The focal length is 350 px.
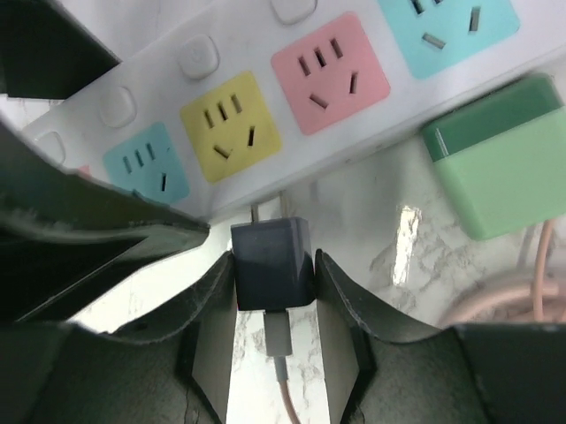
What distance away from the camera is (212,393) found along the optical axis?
87mm

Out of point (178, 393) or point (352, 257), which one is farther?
point (352, 257)

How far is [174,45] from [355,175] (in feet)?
0.308

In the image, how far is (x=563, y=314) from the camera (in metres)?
0.144

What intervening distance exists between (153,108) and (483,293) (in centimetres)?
15.9

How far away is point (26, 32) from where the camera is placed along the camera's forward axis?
4.90 inches

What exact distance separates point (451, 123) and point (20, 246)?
13.0 cm

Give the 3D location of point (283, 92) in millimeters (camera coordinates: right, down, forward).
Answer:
(1, -45, 129)

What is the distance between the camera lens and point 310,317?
0.171 metres

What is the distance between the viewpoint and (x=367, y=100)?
0.122 meters

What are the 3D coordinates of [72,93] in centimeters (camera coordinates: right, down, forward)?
(-9.5, -5.4, 15.4)

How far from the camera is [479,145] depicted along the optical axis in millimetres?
119

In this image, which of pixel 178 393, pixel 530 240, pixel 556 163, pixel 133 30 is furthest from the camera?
pixel 133 30

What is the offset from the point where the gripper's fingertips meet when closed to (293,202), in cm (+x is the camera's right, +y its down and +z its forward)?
(0.8, -2.6, 1.7)

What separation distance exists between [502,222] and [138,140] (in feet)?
0.468

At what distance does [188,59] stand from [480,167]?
0.382ft

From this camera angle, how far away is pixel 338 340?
88mm

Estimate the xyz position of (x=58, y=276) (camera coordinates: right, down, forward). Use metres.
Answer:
(-0.064, 0.019, 0.099)

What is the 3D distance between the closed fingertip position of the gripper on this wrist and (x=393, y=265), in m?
0.054

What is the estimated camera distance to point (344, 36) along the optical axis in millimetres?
124

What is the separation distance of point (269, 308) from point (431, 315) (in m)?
0.081

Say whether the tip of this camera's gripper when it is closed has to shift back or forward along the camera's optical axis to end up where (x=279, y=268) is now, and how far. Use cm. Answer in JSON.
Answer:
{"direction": "back", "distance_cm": 2.2}

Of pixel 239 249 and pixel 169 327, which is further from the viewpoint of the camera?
pixel 239 249

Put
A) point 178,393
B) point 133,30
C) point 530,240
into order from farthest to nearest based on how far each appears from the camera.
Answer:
point 133,30 → point 530,240 → point 178,393

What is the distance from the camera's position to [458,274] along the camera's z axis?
153mm

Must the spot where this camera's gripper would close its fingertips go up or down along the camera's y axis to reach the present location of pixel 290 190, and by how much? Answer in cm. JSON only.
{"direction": "up", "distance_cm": 3.1}

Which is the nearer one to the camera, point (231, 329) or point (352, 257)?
point (231, 329)
